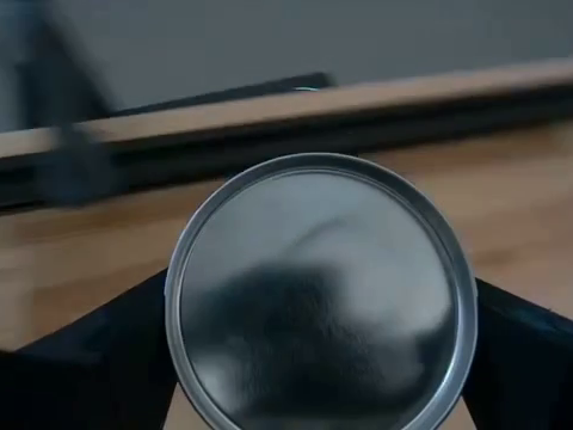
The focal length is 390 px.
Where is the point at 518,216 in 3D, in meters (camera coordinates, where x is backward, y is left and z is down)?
(-0.203, -0.123, 0.001)

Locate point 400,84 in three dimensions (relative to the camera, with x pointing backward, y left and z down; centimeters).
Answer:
(-19.7, -5.8, -6.6)

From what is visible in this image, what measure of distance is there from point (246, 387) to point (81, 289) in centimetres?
13.0

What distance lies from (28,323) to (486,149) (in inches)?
9.46

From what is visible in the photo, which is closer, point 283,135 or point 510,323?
point 510,323

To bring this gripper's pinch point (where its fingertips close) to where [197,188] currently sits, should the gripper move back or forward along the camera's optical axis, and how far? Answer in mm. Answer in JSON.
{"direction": "forward", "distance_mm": 78}

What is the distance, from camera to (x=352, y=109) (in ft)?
0.61

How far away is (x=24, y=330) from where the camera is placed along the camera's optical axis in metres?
0.16

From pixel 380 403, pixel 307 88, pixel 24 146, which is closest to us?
pixel 380 403

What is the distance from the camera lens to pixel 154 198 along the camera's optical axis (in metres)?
0.18

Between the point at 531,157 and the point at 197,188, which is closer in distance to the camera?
the point at 197,188

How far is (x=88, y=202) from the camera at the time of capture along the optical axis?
167 mm

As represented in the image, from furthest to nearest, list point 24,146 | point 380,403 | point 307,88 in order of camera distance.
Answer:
1. point 307,88
2. point 24,146
3. point 380,403

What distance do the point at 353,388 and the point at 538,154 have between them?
203 mm

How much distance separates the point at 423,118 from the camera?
0.20m

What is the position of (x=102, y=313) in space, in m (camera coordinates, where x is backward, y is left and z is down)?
(-0.073, 0.035, 0.019)

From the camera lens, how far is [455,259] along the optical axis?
7.8 centimetres

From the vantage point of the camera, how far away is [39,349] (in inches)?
2.33

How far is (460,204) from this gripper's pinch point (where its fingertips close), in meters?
0.12

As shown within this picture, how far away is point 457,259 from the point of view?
7.8 centimetres

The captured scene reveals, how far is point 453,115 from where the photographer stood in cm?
20.4

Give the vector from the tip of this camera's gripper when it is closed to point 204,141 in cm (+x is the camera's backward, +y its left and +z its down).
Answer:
(-7.2, 4.8, -5.5)

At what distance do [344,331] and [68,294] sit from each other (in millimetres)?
144

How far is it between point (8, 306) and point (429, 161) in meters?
0.21

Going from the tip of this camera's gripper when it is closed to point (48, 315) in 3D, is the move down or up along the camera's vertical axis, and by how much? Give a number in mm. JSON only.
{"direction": "down", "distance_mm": 24}

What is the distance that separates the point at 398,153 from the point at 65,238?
0.17m

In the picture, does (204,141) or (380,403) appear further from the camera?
(204,141)
